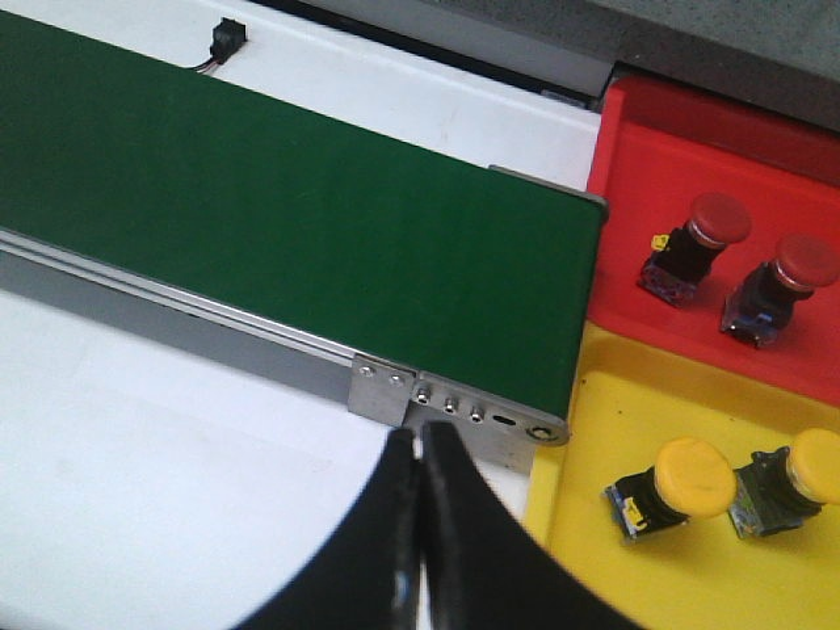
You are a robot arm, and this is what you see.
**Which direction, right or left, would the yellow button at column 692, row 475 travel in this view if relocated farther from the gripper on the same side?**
Right

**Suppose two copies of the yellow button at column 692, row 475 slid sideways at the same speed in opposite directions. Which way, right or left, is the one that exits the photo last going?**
Left

